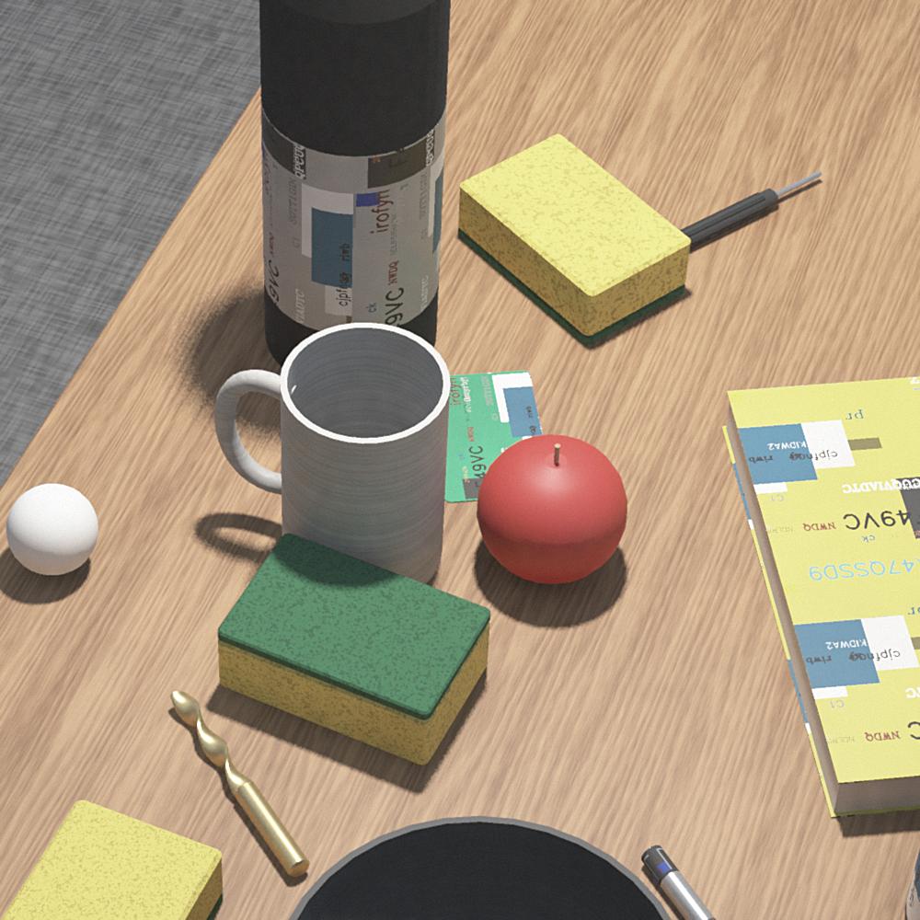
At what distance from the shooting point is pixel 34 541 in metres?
1.346

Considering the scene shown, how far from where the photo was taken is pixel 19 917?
1.201m

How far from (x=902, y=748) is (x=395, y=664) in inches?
8.93

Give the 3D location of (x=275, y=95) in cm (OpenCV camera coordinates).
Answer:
(-8.5, -16.9, 135.0)

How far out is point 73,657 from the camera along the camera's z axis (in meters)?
1.341

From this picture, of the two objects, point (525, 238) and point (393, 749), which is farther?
point (525, 238)

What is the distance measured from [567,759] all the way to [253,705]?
0.474 ft

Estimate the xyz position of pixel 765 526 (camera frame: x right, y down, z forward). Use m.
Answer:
(0.144, 0.031, 1.377)

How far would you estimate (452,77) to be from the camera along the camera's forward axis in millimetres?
1638

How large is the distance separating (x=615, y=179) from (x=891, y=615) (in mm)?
308

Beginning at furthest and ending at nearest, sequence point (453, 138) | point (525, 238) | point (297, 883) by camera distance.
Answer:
point (453, 138)
point (525, 238)
point (297, 883)

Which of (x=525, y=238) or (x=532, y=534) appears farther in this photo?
(x=525, y=238)

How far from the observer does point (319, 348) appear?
4.388ft

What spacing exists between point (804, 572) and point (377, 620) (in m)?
0.204

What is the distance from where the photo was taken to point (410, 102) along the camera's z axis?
1341mm

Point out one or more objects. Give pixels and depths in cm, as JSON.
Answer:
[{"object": "screwdriver", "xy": [739, 212], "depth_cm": 155.4}, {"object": "ball", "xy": [51, 529], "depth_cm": 134.4}]

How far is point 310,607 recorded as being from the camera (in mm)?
1316

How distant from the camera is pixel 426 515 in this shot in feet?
4.404
